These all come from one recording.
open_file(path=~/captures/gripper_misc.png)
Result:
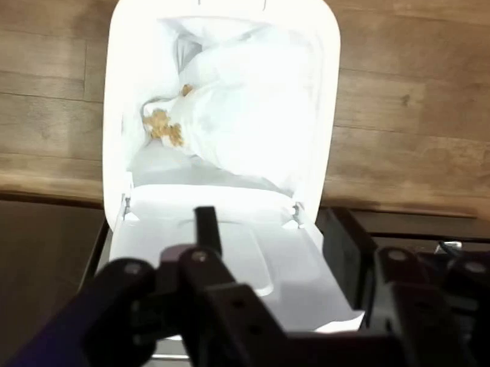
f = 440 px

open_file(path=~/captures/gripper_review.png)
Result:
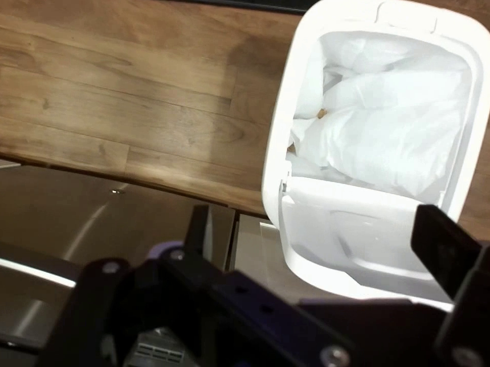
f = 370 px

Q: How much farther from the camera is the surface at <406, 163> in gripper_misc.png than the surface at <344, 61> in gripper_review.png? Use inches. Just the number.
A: 23.2
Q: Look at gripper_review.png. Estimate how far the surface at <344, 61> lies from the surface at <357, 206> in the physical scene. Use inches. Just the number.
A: 12.8
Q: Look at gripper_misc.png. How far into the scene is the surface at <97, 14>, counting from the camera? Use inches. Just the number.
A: 42.6
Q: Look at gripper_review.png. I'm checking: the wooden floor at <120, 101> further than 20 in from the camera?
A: Yes
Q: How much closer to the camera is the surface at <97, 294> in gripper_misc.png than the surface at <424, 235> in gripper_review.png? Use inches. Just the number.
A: 1.9
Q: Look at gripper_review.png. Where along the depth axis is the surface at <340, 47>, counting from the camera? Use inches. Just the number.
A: 26.8
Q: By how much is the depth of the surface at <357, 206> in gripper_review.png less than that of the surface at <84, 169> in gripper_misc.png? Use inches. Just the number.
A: 21.7
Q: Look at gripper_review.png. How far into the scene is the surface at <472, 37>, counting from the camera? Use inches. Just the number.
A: 21.6
